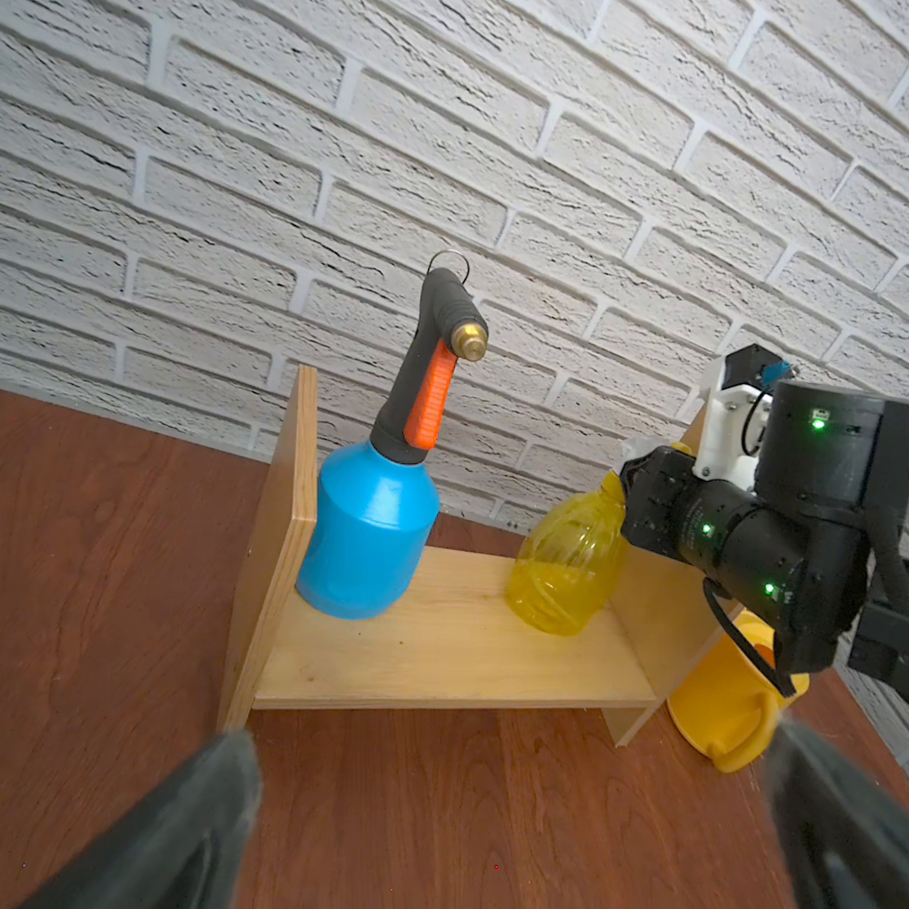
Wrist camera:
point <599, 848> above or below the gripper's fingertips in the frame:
below
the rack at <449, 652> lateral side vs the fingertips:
left
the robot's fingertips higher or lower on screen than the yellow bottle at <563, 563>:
lower
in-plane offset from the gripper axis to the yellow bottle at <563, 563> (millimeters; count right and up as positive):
40, -202
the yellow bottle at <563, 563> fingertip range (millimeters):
362
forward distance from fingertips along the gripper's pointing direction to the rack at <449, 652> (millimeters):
251
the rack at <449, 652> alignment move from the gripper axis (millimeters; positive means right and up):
-51, -246
